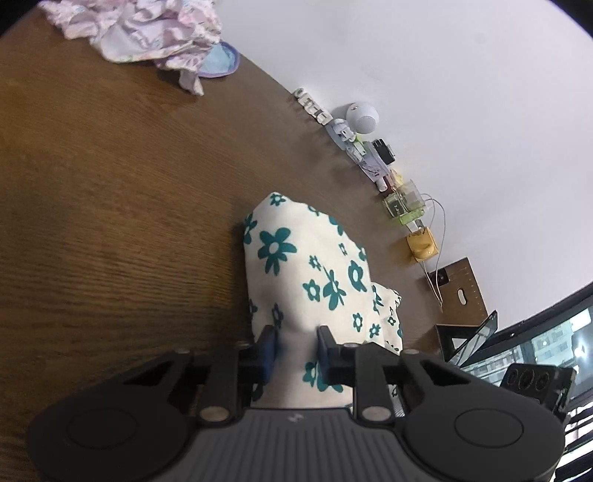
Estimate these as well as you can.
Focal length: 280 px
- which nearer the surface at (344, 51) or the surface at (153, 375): the surface at (153, 375)
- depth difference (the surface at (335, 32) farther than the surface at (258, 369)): 33 cm
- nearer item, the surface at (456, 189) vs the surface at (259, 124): the surface at (259, 124)
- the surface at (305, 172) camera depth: 38 cm
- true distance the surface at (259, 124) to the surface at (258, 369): 33 cm
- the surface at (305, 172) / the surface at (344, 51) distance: 37 cm
